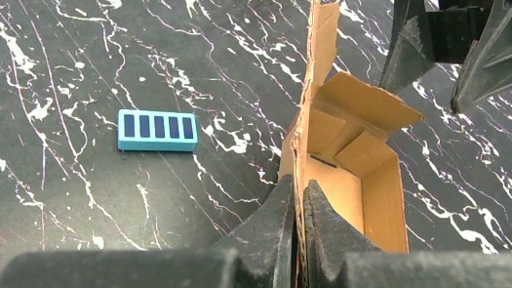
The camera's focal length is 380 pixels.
For a narrow frame that holds only half the photo, right or left, which half should go in so the part of the paper box @ (334,145) is excluded?
left
Pushing the paper box @ (334,145) from its right side in the image, would it travel toward the edge or the middle of the photo?
the middle
